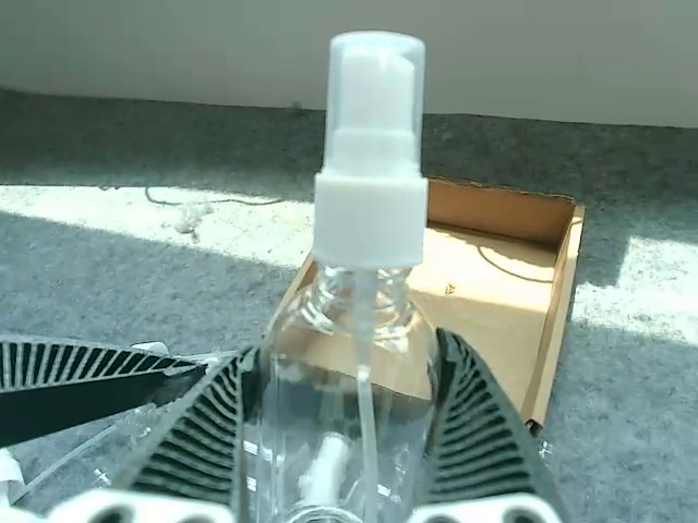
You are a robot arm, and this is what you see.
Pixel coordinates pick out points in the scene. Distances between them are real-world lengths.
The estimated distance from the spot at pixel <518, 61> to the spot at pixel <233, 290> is 0.289m.
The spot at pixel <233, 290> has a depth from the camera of 0.355m.
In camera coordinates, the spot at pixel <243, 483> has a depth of 0.086m.
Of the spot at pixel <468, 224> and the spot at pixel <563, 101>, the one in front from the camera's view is the spot at pixel <468, 224>.
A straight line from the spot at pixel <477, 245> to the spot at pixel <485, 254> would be 0.010m long.
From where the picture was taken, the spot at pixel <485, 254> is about 0.343m away.
